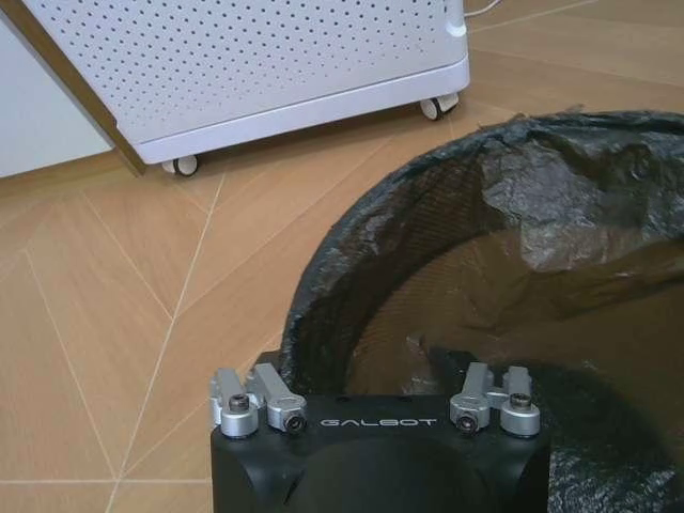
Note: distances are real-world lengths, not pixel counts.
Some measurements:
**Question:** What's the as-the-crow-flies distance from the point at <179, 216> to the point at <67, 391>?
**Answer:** ~30.5 centimetres.

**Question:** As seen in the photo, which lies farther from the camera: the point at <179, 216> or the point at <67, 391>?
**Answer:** The point at <179, 216>.

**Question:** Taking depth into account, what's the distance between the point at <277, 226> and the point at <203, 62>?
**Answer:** ~24.9 centimetres.

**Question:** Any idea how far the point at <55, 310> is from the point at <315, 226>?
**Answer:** ~42.8 centimetres.

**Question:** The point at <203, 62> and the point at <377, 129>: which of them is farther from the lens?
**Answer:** The point at <377, 129>.

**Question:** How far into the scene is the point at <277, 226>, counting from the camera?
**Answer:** ~62.0 centimetres.

